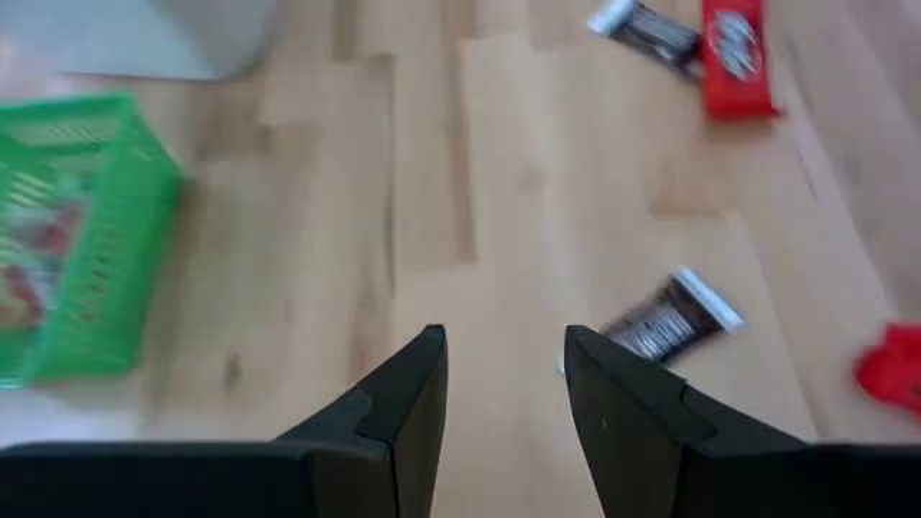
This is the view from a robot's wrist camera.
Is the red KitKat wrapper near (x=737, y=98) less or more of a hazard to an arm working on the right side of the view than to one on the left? more
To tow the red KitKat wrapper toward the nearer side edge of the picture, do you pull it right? yes
